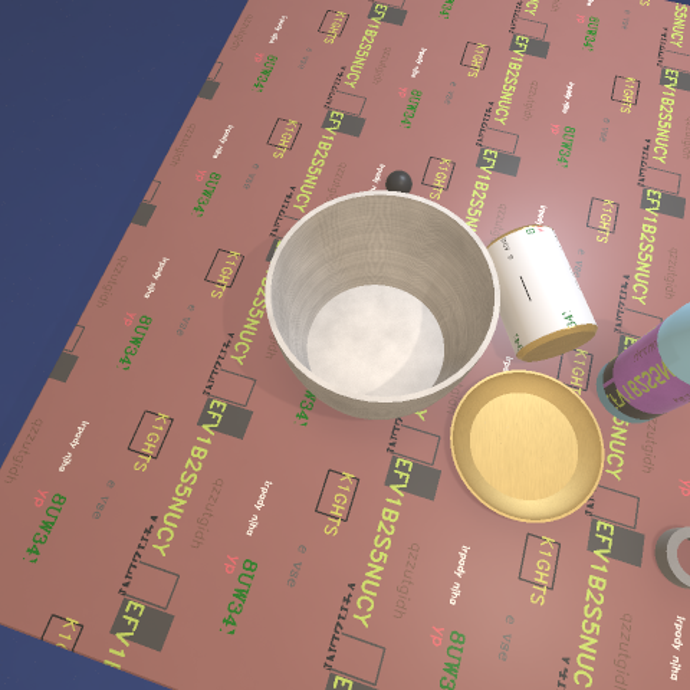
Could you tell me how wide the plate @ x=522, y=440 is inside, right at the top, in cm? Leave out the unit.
13.2
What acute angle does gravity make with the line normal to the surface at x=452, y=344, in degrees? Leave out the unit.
74
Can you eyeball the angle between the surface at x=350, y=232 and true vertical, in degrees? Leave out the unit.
5
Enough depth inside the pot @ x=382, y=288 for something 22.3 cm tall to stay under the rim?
no
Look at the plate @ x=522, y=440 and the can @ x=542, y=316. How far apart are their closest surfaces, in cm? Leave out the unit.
0.8
